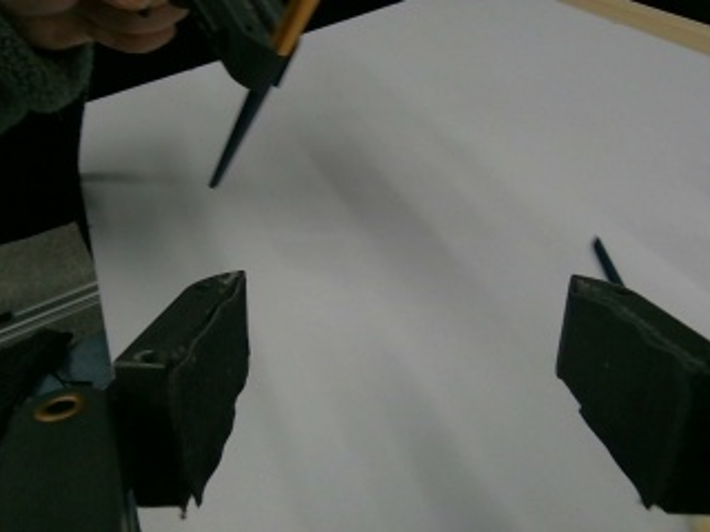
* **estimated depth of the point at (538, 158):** 13.2 inches
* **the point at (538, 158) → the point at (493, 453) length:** 8.4 inches
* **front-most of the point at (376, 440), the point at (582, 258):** The point at (376, 440)
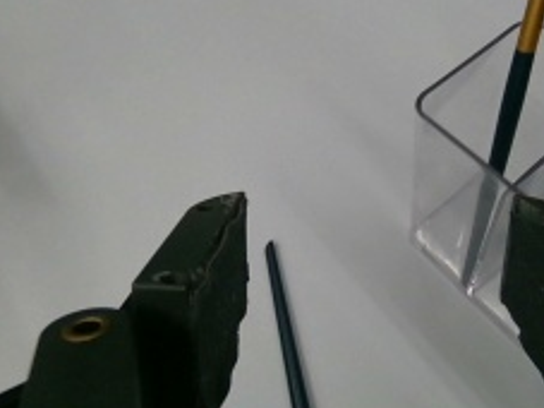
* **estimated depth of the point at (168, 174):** 12.1 inches
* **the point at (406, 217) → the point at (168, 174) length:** 5.4 inches
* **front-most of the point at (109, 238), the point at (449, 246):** The point at (449, 246)
